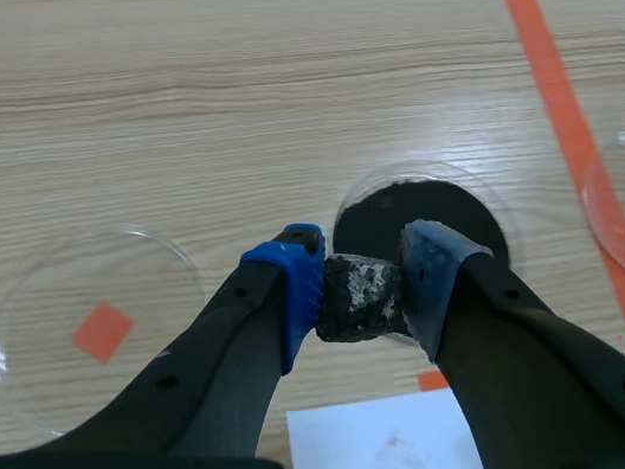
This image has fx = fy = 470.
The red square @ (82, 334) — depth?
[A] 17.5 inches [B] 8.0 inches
[B] 8.0 inches
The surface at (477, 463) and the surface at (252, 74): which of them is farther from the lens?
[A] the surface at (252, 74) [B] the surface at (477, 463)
[A] the surface at (252, 74)
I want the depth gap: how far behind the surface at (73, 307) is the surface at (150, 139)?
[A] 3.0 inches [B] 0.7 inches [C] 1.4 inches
[C] 1.4 inches
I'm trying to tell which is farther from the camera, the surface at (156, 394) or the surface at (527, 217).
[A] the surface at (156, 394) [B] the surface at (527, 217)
[B] the surface at (527, 217)
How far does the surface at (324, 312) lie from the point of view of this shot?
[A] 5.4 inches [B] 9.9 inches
[A] 5.4 inches
